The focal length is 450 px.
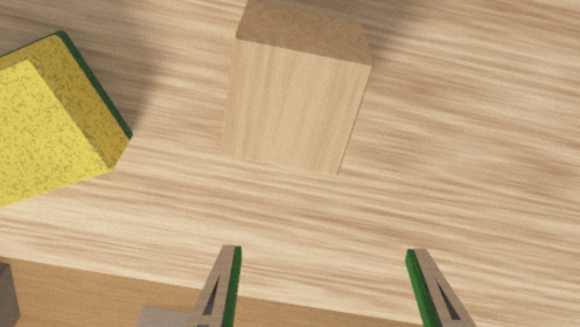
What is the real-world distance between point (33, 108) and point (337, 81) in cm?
13.6

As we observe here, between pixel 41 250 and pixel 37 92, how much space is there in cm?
14.7

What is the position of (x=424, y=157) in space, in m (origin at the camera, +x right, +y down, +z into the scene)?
(0.074, -0.003, 0.249)

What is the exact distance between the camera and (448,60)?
218 mm

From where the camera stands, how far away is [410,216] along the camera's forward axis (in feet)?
0.898

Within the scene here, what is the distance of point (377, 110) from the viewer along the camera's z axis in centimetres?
23.4

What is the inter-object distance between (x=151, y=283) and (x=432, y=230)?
143.6 centimetres

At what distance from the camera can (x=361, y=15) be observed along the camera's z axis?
0.207m

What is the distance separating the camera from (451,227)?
27.8cm

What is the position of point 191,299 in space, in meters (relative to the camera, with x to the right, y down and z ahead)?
(-0.349, 0.485, 1.588)

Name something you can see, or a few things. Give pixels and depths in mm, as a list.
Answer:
- sponge (14, 129): 204 mm

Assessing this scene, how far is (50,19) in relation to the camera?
0.210 m

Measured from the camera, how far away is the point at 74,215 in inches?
10.97

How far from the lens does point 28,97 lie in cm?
19.5
